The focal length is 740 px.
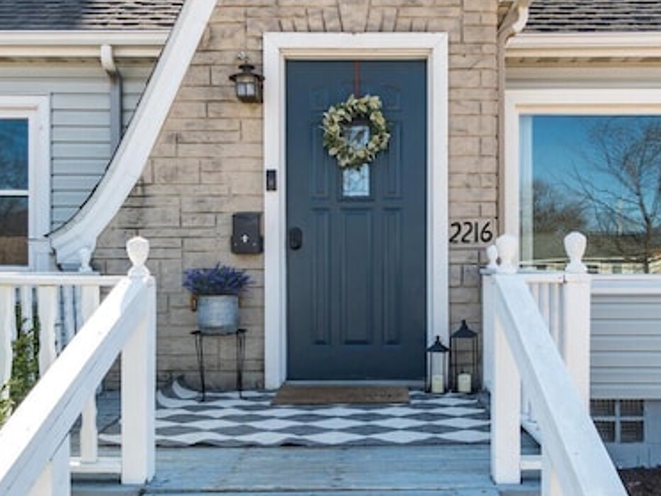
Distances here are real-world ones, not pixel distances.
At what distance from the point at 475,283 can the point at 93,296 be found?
8.57ft

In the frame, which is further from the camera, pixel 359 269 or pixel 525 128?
pixel 525 128

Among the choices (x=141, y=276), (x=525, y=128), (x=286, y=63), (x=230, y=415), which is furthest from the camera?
(x=525, y=128)

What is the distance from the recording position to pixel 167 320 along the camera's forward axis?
5.08 metres

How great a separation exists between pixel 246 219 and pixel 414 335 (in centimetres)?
139

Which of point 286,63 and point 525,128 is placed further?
point 525,128

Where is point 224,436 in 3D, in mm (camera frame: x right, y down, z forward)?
(-552, 982, 3872)

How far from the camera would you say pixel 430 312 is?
5.01 meters

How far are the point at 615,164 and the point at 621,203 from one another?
12.8 inches

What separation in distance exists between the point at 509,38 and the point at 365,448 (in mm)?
3122

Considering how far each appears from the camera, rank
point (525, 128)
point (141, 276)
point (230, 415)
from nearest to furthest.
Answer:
point (141, 276) → point (230, 415) → point (525, 128)

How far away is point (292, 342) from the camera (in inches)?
201

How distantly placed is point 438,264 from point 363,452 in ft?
5.69

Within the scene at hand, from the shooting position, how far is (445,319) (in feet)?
16.2

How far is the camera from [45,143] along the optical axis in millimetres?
5997

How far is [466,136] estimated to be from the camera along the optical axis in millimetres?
4975

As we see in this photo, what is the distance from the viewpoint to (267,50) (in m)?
4.99

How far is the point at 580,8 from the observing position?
6150 millimetres

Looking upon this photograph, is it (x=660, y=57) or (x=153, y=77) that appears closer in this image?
(x=153, y=77)

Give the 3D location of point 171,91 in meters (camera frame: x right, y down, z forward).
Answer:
(-1.07, -1.05, 4.98)

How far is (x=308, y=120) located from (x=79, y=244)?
5.82ft

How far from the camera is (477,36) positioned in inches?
196

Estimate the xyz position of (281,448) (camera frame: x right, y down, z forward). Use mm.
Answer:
(-242, 992, 3673)
